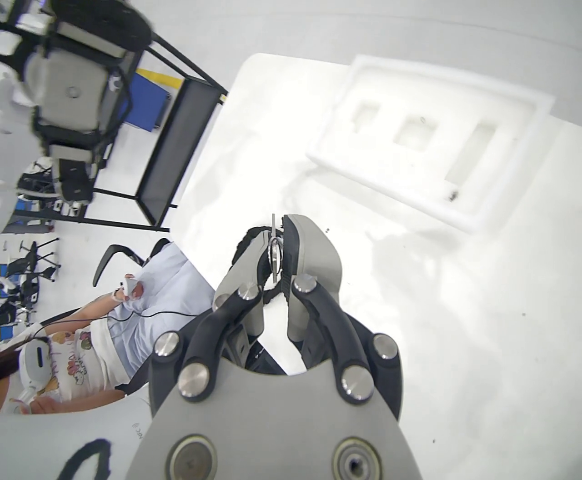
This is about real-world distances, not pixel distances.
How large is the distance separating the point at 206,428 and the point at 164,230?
1.292m

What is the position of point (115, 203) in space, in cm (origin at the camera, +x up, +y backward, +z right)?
(29.9, -242.2, -192.5)

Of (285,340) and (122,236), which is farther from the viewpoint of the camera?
(122,236)

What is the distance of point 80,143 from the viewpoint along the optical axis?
17.4 cm

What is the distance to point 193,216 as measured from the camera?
2.119 feet

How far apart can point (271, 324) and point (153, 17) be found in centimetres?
399.9

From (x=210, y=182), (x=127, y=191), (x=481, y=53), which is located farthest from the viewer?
(x=127, y=191)

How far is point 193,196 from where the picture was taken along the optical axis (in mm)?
654

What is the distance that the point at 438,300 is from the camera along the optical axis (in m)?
0.320

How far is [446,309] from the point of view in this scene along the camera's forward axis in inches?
12.34

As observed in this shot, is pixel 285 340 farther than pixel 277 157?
No

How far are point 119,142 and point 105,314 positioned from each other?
2.516 meters

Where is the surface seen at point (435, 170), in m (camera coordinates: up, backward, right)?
(0.089, -0.316, 0.227)

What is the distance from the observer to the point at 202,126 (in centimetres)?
102.2

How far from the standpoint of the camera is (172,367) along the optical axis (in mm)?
63

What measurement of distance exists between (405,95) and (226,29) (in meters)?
2.124

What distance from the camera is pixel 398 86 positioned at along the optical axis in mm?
352

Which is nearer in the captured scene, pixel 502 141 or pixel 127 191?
pixel 502 141

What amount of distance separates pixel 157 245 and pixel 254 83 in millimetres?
785

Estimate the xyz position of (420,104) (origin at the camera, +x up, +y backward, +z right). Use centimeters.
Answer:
(20.1, -33.4, 21.9)

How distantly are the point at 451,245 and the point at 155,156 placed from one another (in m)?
1.408

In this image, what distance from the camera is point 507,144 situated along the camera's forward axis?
27.1cm

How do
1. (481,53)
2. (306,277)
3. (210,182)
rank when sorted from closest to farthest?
(306,277) < (210,182) < (481,53)
